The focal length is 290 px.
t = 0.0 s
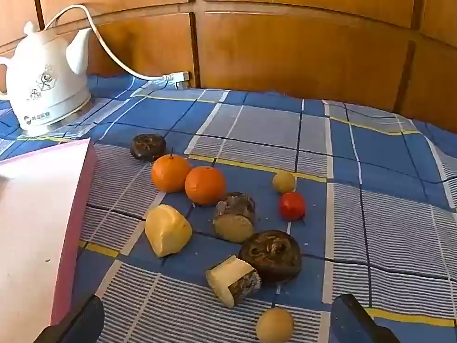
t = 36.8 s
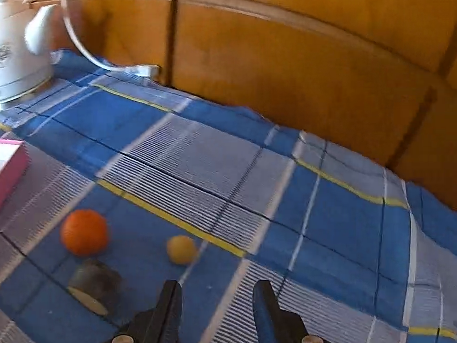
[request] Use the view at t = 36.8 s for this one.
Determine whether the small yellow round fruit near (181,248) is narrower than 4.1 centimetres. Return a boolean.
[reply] true
